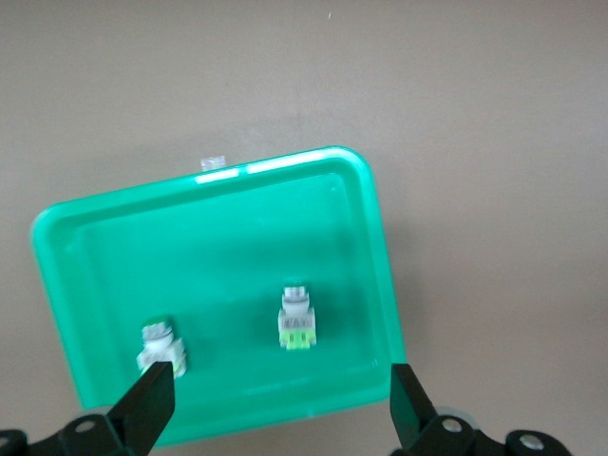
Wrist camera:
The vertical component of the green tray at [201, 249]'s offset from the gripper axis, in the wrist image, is 1.0 inches up.
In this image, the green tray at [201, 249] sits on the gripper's left.
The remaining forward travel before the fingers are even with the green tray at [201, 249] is 8.8 inches.
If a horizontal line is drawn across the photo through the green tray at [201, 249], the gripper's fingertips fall below it.
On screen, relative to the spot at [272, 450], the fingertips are higher.
